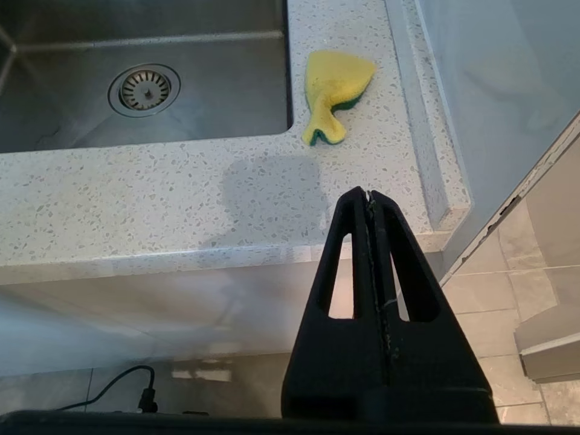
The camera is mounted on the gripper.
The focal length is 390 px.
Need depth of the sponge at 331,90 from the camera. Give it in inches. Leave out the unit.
13.1
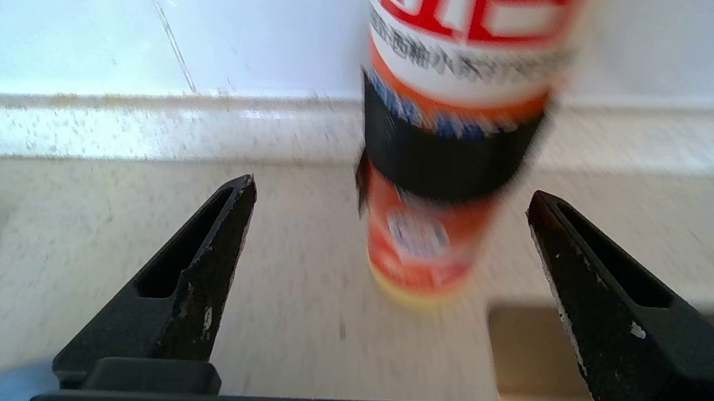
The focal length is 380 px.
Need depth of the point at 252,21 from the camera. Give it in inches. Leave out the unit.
7.9
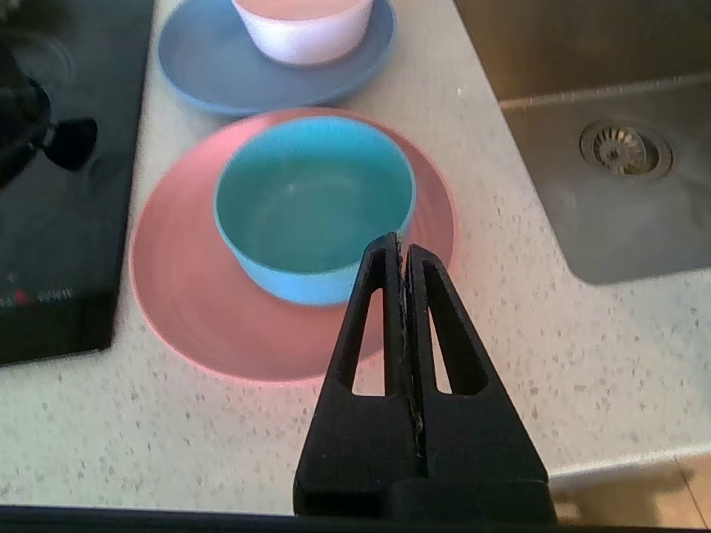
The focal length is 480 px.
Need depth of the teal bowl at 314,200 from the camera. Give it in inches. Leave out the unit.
12.3
